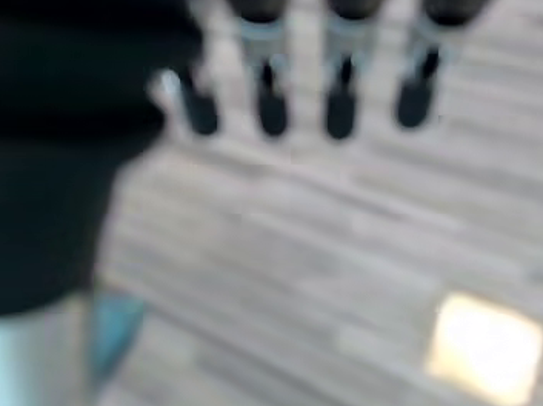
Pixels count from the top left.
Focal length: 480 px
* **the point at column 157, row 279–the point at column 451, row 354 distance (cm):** 44
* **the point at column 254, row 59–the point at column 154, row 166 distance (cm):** 76
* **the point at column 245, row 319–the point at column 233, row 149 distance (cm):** 30
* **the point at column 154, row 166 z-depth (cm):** 86
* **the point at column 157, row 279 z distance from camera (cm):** 75
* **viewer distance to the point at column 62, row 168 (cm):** 7
